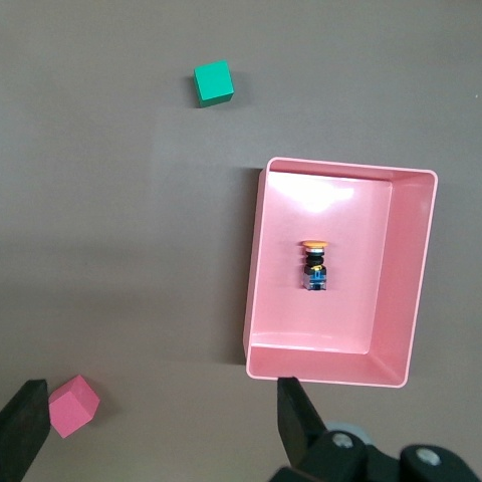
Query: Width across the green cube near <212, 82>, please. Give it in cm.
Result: 5.5 centimetres.
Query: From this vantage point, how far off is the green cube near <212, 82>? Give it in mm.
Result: 572 millimetres.
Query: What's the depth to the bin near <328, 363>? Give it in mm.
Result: 639 millimetres.
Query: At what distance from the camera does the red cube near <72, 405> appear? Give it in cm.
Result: 61.8 centimetres.
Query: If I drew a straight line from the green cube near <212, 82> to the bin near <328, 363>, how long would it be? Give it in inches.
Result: 19.0 inches.
